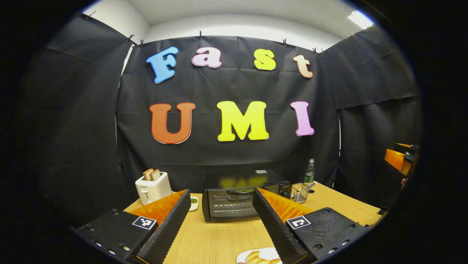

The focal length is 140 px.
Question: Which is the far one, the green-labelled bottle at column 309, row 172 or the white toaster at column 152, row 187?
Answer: The green-labelled bottle

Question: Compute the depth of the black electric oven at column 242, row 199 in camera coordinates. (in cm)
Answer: 41.5 centimetres

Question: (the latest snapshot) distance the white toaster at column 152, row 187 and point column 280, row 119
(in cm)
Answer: 86.8 centimetres

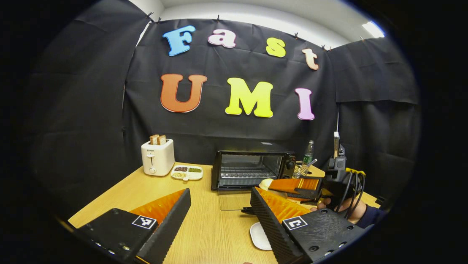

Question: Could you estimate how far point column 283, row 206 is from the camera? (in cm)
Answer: 9.8 centimetres

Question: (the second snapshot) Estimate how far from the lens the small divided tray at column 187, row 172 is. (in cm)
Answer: 56.6 centimetres

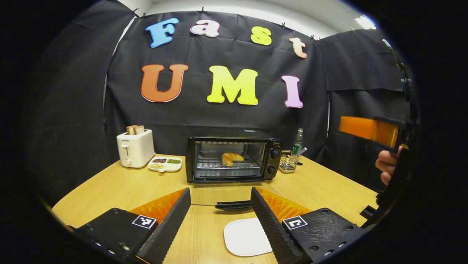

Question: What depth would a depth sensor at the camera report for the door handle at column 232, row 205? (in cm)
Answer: 29.8 centimetres

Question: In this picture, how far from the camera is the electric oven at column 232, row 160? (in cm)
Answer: 49.3 centimetres

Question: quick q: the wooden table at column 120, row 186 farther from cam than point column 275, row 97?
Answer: No

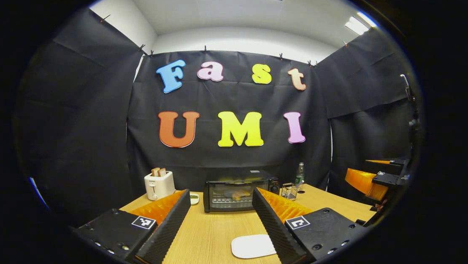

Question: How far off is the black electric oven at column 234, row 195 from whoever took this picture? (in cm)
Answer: 50.8 centimetres

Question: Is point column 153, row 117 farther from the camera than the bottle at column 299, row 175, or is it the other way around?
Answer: Point column 153, row 117

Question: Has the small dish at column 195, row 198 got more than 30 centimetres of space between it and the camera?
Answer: Yes

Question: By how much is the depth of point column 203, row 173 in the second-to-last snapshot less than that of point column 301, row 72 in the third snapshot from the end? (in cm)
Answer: 47.3 centimetres

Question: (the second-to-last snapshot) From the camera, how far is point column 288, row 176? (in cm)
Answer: 51.3 centimetres

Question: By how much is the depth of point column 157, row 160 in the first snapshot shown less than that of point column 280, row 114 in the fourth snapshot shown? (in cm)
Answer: 30.3 centimetres

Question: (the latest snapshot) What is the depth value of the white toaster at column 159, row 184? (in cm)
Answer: 53.2 centimetres

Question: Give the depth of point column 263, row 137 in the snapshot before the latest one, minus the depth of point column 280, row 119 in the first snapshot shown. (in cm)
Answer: -39.1 centimetres

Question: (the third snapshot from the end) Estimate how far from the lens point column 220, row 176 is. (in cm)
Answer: 45.7 centimetres

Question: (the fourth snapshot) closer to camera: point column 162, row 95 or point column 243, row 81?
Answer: Point column 162, row 95

